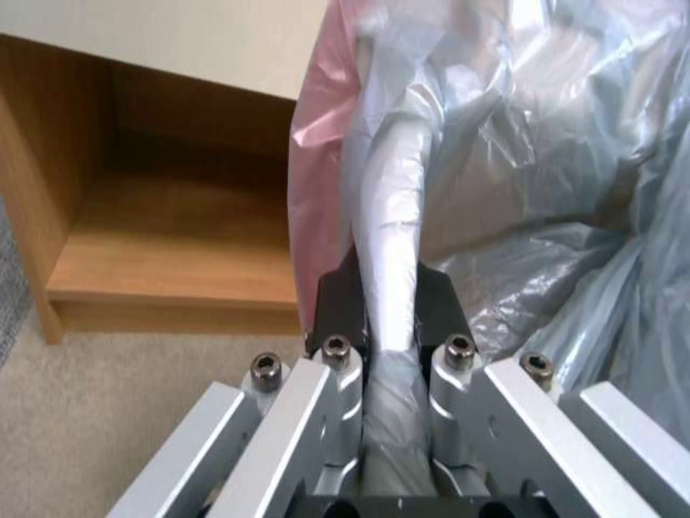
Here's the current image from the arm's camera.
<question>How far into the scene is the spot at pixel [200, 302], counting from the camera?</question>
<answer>43.7 centimetres</answer>
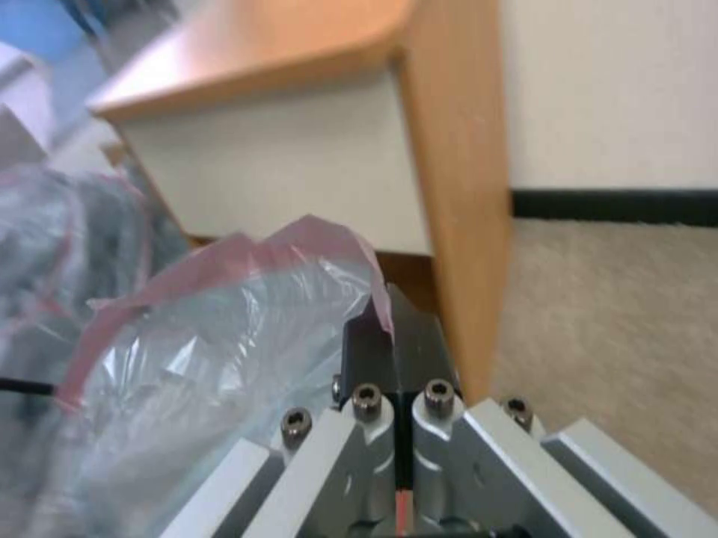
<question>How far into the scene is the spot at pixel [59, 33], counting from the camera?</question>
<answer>386.2 centimetres</answer>
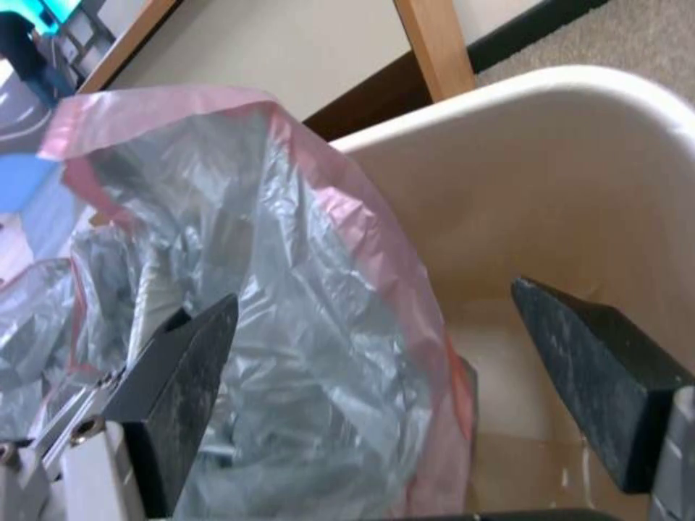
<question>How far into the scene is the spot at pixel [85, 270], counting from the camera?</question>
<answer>80.7 centimetres</answer>
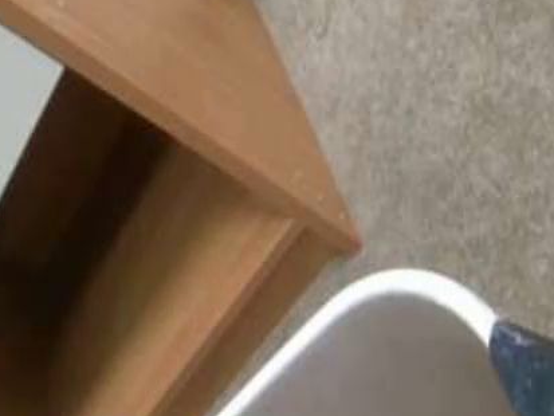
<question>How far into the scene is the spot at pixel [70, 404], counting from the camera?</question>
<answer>71.3 centimetres</answer>
